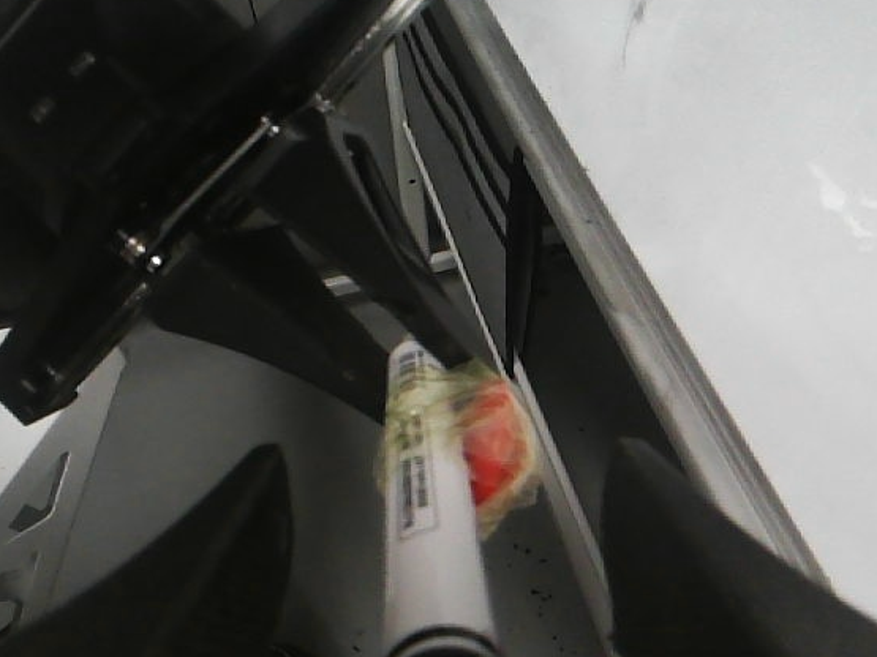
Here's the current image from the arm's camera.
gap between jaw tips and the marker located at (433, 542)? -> Around 10 millimeters, I'd say.
